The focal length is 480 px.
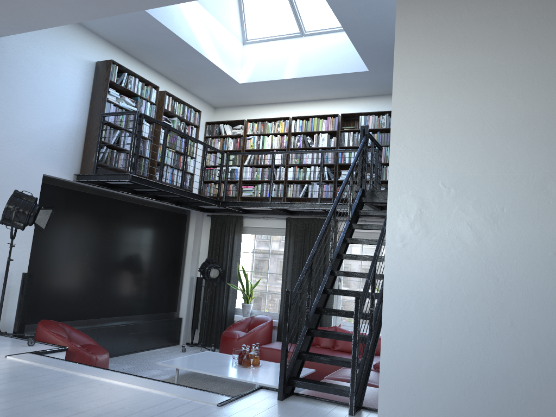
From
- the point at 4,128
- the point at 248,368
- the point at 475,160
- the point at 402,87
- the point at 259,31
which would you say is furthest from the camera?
the point at 259,31

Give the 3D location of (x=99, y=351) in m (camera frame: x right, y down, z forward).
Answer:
(-2.04, 1.85, 5.49)

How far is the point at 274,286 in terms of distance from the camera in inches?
335

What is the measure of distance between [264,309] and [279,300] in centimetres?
32

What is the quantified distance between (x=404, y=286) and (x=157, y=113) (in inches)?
223

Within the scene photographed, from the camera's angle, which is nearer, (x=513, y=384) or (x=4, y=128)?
(x=513, y=384)

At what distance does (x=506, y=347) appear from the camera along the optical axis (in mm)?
2728

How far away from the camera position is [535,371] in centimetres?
265

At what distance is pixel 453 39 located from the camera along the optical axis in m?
3.17

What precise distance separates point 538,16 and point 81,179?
18.0ft

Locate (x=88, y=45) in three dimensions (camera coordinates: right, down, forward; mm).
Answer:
(-2605, -1980, 6623)

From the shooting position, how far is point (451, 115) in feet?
10.1

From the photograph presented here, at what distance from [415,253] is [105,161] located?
4909 mm

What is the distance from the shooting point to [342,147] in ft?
26.3

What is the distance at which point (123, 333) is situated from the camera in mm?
7340

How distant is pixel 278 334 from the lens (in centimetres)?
809

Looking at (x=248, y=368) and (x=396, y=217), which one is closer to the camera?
(x=396, y=217)

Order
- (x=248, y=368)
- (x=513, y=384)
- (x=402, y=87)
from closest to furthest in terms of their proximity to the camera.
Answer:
(x=513, y=384), (x=402, y=87), (x=248, y=368)

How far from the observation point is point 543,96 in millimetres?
2880

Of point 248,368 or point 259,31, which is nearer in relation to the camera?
point 248,368

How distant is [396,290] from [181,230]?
6267 mm

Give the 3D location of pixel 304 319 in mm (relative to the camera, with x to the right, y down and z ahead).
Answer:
(433, 2142, 7907)

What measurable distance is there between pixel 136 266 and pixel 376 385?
4.26 m
